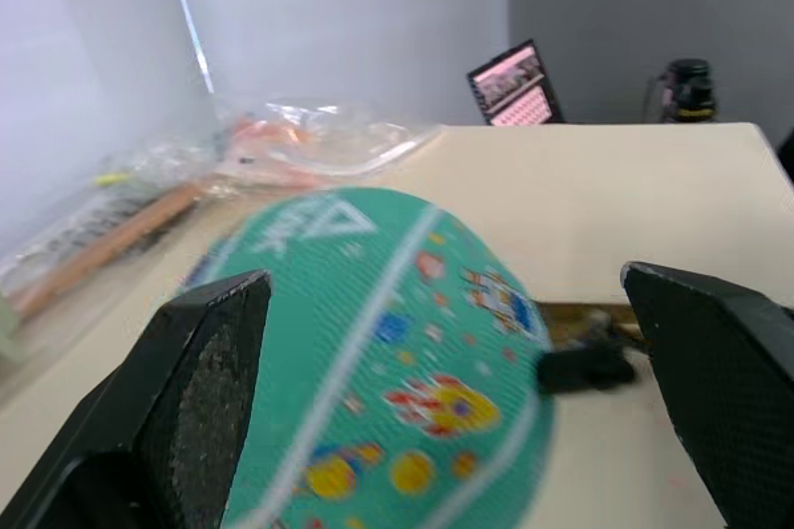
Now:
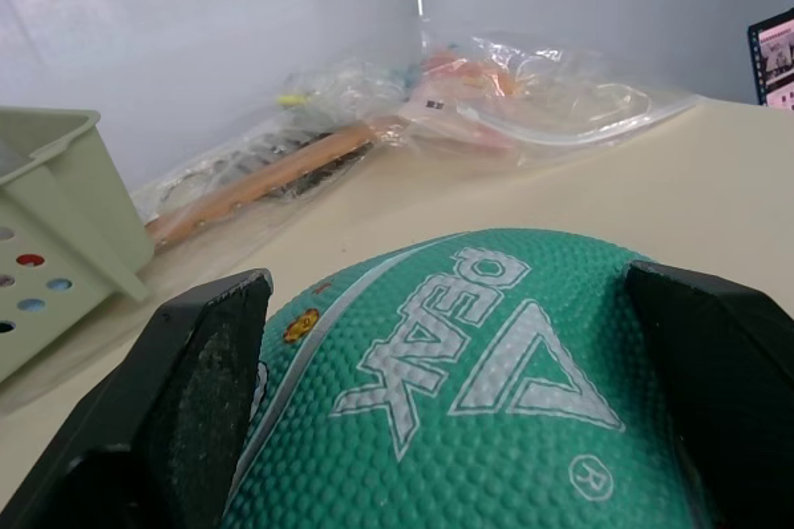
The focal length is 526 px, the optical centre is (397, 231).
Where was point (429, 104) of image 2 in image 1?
[241, 160]
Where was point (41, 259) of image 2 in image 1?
out of view
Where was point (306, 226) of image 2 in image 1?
[158, 274]
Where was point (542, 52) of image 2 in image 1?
[323, 108]
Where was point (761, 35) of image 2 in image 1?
[476, 79]
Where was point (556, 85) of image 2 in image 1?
[340, 131]
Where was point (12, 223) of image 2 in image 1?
out of view
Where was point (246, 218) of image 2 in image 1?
[101, 278]
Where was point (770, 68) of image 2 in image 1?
[488, 101]
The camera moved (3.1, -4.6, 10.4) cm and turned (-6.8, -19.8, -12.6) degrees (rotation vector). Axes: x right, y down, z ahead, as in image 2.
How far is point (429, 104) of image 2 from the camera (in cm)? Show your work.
Match in image 1: (241, 160)
Lens distortion: small
Without the rotation = (241, 160) rotated by (6.8, 19.8, 12.6) degrees = (450, 86)
Disparity in x = 450 - 429 = 21 px
Pixels from centre = 450 - 397 = 53 px
Depth = (focal length * move right - pixels from centre * move ahead) / disparity = (526 * 3.1 - 53 * 10.4) / 21 = (1630.6 - 551.2) / 21 = 1079.4 / 21 = 51.4 cm
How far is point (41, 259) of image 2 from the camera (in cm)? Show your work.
Match in image 1: out of view, so can't triangulate
Depth ≈ 27.9 cm
